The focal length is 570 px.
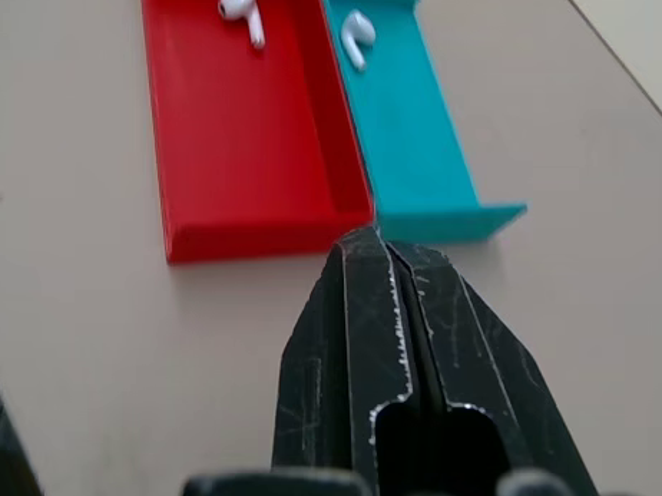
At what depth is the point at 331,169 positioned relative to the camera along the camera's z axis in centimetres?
24.4

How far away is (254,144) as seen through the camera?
0.245 meters

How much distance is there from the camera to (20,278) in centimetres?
19.6

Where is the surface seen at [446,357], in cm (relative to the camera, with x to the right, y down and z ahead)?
(1.3, 1.2, 6.3)

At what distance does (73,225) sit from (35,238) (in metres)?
0.013

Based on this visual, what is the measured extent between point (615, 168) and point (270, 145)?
0.204m

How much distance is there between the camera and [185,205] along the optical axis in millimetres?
223

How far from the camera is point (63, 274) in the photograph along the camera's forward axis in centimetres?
20.1

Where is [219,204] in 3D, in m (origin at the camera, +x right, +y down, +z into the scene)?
(-0.044, -0.018, 0.228)

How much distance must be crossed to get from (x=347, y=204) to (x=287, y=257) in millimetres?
33

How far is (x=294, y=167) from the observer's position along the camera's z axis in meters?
0.246

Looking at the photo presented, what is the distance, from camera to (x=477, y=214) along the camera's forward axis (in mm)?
238

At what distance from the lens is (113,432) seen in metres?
0.186

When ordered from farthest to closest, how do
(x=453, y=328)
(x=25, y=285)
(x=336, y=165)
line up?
(x=336, y=165) > (x=25, y=285) > (x=453, y=328)

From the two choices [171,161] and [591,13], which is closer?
[171,161]

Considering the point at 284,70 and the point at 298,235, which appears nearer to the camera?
the point at 298,235

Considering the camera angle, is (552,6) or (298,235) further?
(552,6)

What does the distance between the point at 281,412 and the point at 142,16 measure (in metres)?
0.245

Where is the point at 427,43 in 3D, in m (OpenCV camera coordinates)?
(0.054, -0.114, 0.310)

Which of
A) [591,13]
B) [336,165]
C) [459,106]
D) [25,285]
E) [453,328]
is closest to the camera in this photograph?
[453,328]

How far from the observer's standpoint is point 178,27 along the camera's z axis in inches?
10.14

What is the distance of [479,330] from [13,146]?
20.7 cm

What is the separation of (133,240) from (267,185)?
0.190ft
